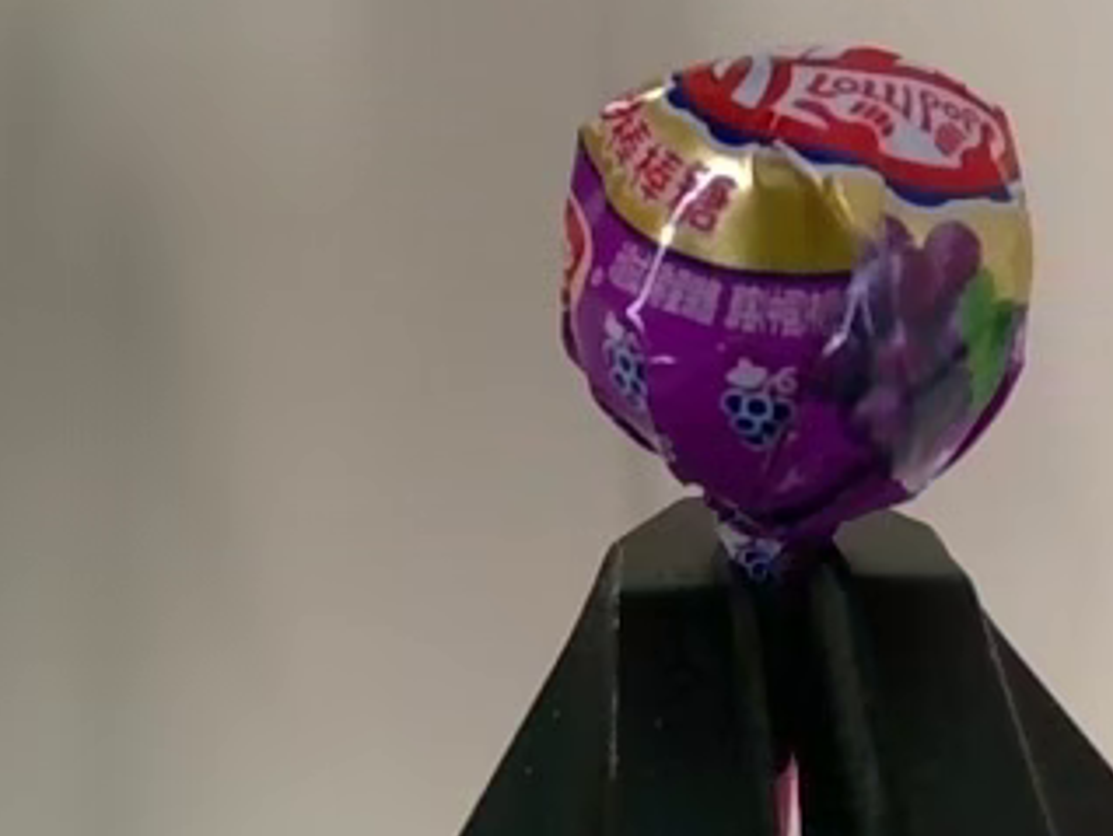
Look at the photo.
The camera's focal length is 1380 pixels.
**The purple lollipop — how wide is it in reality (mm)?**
28 mm

